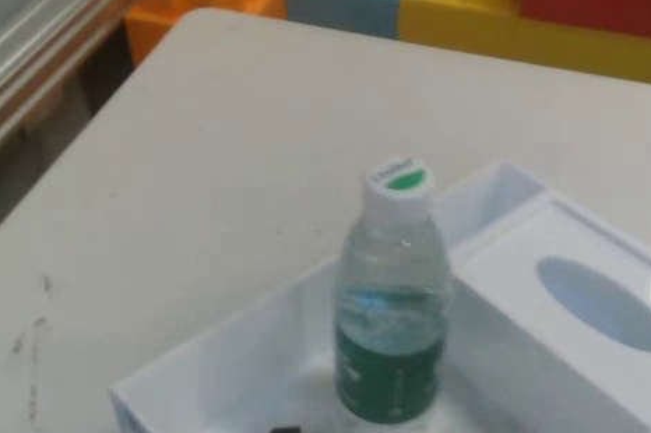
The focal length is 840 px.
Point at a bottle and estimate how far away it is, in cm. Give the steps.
Pixel: (393, 284)
Opposite edges: (335, 305), (447, 305)
Size in the image = 447 - 335 = 112 px
True size ≈ 5.6 cm
Distance from the camera = focal length * true size / size in the image = 840 * 5.6 / 112 = 42.0 cm
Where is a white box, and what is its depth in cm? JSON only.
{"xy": [586, 337], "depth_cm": 46.2}
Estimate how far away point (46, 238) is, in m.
0.612
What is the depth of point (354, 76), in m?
0.769
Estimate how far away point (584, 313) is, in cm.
48.1
